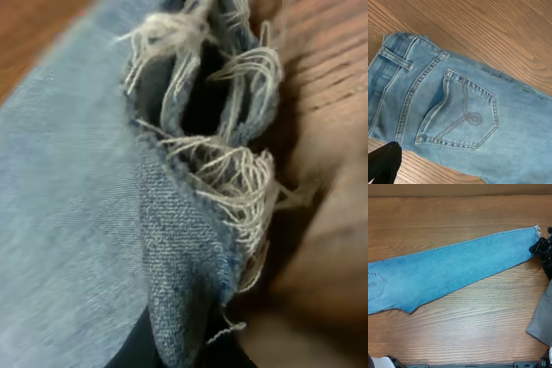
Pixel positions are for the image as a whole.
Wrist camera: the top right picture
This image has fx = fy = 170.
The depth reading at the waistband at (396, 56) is 12 in.
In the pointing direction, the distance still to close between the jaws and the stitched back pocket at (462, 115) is 9 in.
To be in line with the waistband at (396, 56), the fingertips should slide 6 in left.
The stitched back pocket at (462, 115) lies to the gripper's left.
